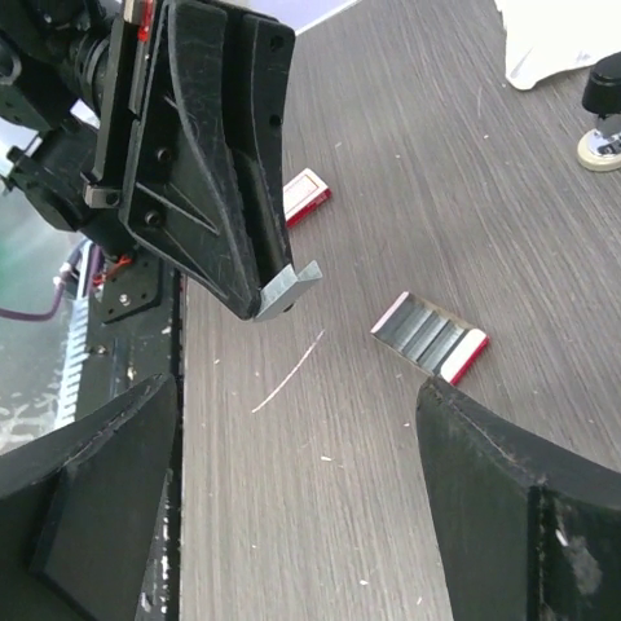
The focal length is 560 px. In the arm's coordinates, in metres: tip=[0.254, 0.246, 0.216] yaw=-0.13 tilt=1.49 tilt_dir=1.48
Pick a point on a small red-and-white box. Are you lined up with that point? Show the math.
Small red-and-white box: pixel (308, 193)
Spot straight below the gripper: (453, 546)
Error right in the picture ≈ -0.077 m
Error up in the picture ≈ 0.295 m
Picture right, in the arm's axes = (cos(yaw), sin(yaw)) = (cos(-0.13), sin(-0.13)) = (0.992, -0.130)
Picture up, in the arm's axes = (-sin(yaw), cos(yaw)) = (0.130, 0.992)
Move = error right * picture right + error up * picture up = -0.077 * (0.992, -0.130) + 0.295 * (0.130, 0.992) = (-0.038, 0.303) m
Goal = tip + move = (0.254, 0.246) + (-0.038, 0.303) = (0.216, 0.549) m
Distance to move = sqrt((-0.038)^2 + 0.303^2) = 0.305 m
Lined up (within 0.02 m)? 0.305 >= 0.02, so no
